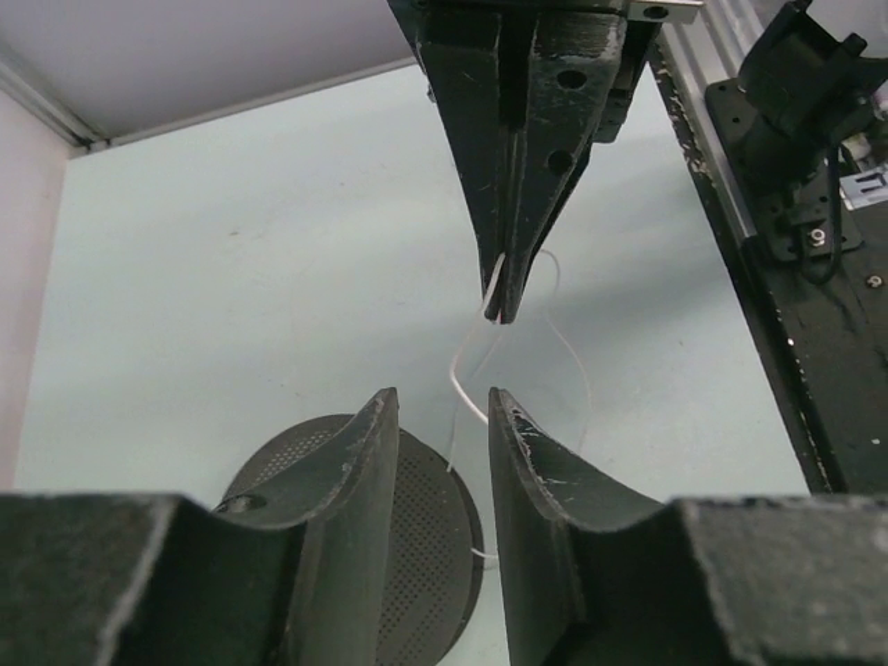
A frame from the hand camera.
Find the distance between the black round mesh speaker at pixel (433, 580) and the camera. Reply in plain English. Approximately 36.1 cm.
